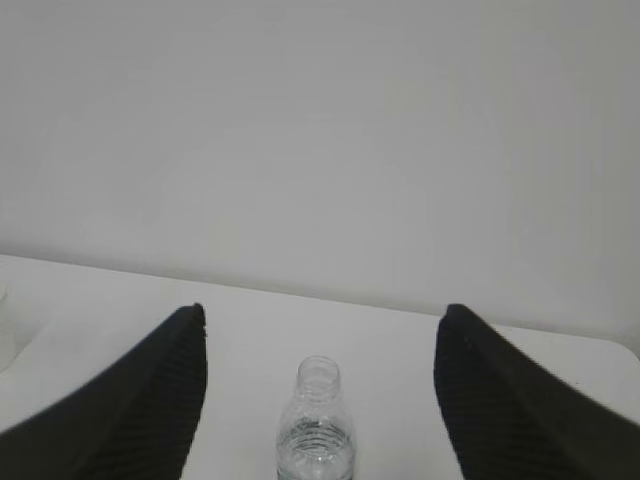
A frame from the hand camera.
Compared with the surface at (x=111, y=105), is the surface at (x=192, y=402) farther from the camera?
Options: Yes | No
No
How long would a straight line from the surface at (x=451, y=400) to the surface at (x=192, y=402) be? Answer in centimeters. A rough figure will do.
6 centimeters
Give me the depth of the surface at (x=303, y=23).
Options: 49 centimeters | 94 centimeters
49 centimeters
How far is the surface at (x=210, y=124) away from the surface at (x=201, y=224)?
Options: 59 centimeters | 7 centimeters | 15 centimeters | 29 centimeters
15 centimeters
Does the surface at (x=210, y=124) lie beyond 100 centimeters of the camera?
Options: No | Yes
No
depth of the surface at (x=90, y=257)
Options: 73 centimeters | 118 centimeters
73 centimeters
